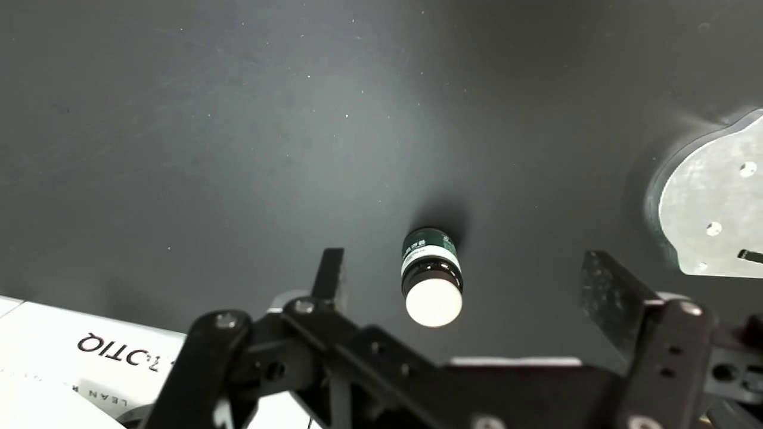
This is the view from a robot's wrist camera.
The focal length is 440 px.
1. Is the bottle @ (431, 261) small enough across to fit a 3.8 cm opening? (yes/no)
no
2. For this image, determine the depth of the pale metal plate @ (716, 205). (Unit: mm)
477 mm
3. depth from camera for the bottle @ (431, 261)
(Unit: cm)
44.3 cm
